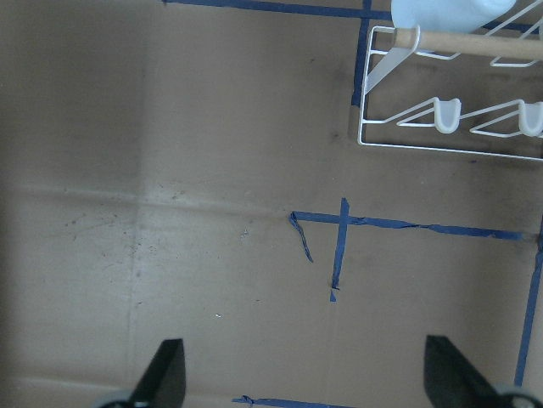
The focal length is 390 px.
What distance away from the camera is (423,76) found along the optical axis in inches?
18.02

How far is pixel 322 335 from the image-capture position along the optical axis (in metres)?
0.490

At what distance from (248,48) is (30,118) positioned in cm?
27.6

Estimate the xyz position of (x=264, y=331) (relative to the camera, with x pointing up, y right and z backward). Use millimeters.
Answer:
(-158, -11, -491)

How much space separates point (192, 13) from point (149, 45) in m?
0.062

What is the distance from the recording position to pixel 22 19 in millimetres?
466

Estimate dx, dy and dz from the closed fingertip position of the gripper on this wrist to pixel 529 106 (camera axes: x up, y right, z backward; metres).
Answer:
(0.133, 0.186, -0.144)

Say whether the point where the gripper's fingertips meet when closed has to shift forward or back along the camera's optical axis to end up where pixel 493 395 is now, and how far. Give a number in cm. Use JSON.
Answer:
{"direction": "back", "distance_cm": 5.1}

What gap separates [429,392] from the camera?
14.1cm

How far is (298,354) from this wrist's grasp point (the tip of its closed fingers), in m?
0.358

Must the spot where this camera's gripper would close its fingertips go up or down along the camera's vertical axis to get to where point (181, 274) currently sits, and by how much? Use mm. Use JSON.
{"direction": "down", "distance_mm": 29}

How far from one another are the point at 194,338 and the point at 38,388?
21.8 cm

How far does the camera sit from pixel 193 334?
0.495 m

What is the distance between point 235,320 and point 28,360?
0.275m

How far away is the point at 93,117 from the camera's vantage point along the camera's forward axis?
1.556 feet

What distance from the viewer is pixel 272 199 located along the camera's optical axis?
0.477 meters

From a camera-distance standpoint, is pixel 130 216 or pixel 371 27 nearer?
pixel 371 27

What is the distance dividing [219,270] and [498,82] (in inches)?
15.65

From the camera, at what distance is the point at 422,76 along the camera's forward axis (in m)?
0.458

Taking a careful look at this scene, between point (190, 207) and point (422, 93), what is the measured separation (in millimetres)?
305

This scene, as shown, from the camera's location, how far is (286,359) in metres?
0.494

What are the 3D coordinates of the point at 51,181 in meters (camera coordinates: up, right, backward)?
(0.028, -0.272, -0.483)

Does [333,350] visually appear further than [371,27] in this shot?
Yes

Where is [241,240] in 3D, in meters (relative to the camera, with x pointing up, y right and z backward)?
(-0.045, -0.039, -0.482)
